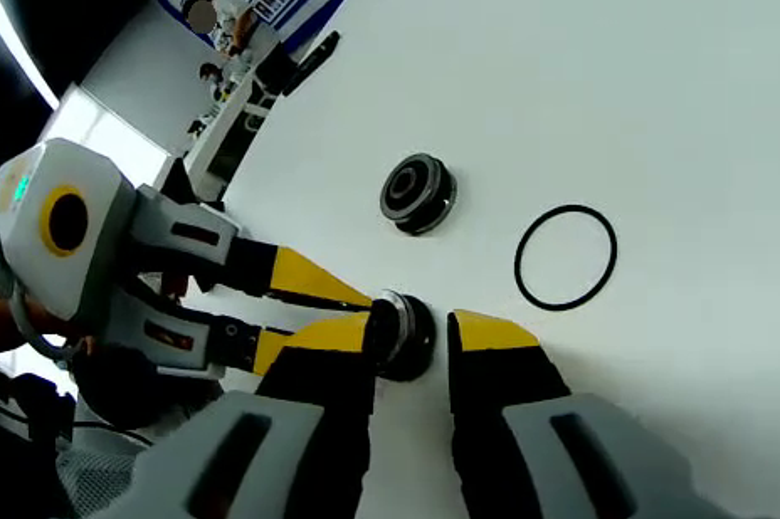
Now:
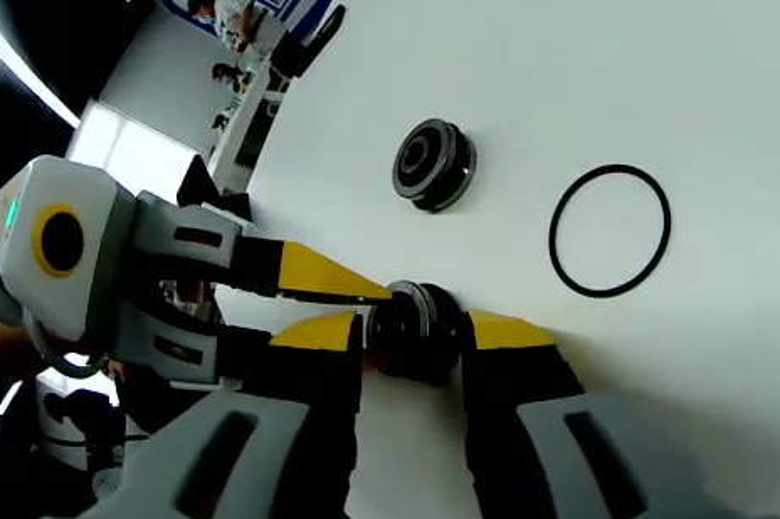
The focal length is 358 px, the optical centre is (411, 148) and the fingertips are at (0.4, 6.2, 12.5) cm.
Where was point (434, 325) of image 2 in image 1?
[411, 332]
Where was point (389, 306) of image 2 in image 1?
[375, 313]
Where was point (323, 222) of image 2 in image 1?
[303, 234]
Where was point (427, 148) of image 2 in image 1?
[415, 179]
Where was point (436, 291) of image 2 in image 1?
[415, 302]
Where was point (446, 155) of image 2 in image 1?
[431, 187]
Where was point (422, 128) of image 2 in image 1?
[411, 160]
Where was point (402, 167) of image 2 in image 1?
[390, 192]
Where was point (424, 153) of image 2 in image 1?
[411, 183]
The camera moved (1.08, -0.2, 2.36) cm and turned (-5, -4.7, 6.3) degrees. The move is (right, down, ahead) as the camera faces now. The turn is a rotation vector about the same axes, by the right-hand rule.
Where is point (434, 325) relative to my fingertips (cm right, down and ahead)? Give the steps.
Match in image 1: (411, 332)
Lens distortion: significant, but it mostly cancels in the depth
With the camera's turn undone = (411, 332) rotated by (5, 4.7, -6.3) degrees = (458, 292)
Parallax in y = 292 - 325 = -33 px
Pixels from centre = 292 - 148 = 144 px
Depth = (focal length * move down - pixels from centre * move ahead) / parallax = (358 * (-0.2) - 144 * 2.36) / (-33) = (-71.6 - 339.84) / (-33) = -411.44 / (-33) = 12.5 cm
Right of the camera ≈ 0.8 cm
Down from the camera ≈ 6.8 cm
Offset = (right, down, depth) - fingertips = (0.8, 6.8, 12.5) - (0.4, 6.2, 12.5) = (0.4, 0.6, 0.0) cm
Would closing now pinch that exact spot? yes
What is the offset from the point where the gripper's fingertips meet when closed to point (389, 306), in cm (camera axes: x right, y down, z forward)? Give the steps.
Match in image 1: (375, 313)
Lens distortion: too large to triangulate
Depth by eye ≈ 13.3 cm
Right of the camera ≈ -0.9 cm
Down from the camera ≈ 6.3 cm
Offset = (right, down, depth) - fingertips = (-0.9, 6.3, 13.3) - (0.4, 6.2, 12.5) = (-1.3, 0.1, 0.8) cm
Would closing now pinch that exact spot? maybe
